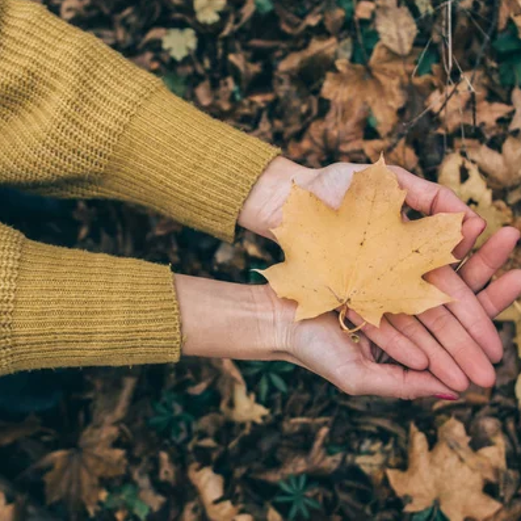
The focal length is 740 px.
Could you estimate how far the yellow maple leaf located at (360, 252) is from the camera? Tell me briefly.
Approximately 54.1 cm.

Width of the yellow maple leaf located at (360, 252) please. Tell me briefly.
It measures about 14.5 cm.

